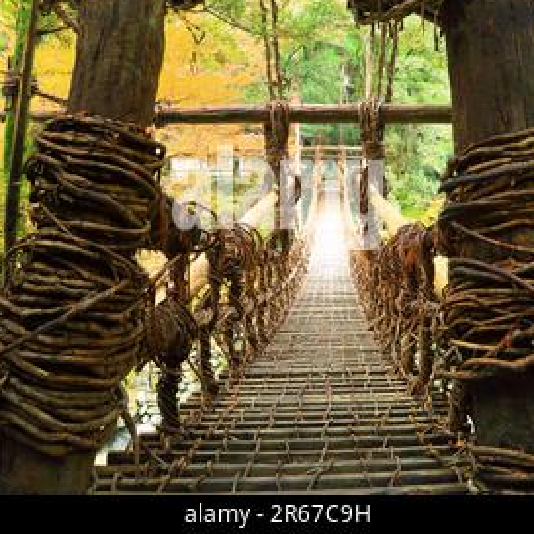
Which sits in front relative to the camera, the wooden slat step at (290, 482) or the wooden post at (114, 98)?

the wooden post

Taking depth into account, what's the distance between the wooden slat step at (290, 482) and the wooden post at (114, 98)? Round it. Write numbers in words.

one hundred seventy centimetres

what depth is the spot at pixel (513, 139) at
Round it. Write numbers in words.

two hundred forty-two centimetres

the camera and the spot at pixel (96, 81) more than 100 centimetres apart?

yes

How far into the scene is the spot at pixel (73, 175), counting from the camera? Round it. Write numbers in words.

two hundred twenty-two centimetres

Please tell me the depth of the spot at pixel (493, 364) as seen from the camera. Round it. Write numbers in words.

two hundred thirty centimetres

